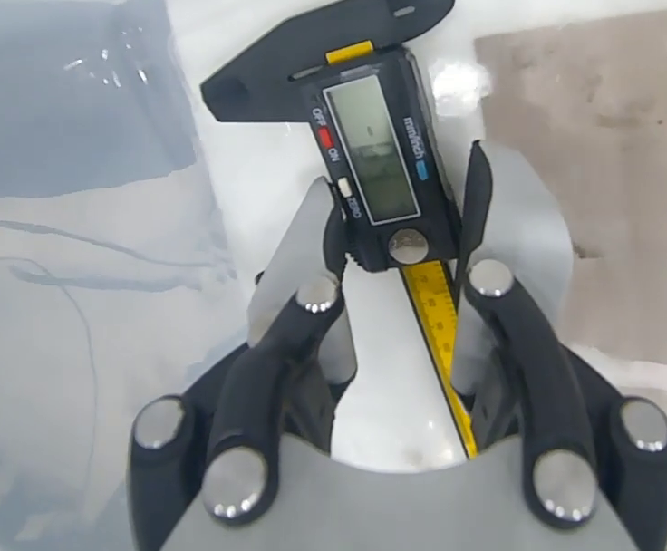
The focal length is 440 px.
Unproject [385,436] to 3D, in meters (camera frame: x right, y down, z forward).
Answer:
(0.022, 0.065, 0.192)

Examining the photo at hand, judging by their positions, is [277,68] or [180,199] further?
[180,199]

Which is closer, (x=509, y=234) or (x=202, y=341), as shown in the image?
(x=509, y=234)

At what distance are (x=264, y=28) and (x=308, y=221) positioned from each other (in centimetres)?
5.2

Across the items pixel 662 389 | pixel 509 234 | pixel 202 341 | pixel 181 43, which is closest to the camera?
pixel 509 234

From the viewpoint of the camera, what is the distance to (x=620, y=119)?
96 millimetres

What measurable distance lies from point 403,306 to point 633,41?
0.103 meters

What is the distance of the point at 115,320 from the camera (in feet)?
0.617

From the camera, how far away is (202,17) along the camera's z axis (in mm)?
109

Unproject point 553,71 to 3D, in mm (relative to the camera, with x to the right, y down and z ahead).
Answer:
(54, -50, 94)

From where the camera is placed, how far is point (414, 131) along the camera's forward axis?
0.099 m

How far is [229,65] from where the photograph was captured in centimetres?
10.9

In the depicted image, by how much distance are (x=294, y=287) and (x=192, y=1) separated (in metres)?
0.079

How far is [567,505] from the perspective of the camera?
0.183ft

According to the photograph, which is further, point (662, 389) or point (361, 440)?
point (361, 440)

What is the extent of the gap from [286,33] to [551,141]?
0.243 feet

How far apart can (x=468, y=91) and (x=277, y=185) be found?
0.062 m

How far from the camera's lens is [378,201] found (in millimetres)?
111

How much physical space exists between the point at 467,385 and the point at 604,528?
1.54 inches

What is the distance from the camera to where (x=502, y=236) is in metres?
0.090

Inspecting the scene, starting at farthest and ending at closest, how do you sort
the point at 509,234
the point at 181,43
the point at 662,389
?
the point at 662,389 > the point at 181,43 > the point at 509,234

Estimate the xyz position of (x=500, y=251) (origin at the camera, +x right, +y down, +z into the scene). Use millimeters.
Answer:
(36, -5, 90)

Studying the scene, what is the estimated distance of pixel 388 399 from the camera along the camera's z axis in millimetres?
178
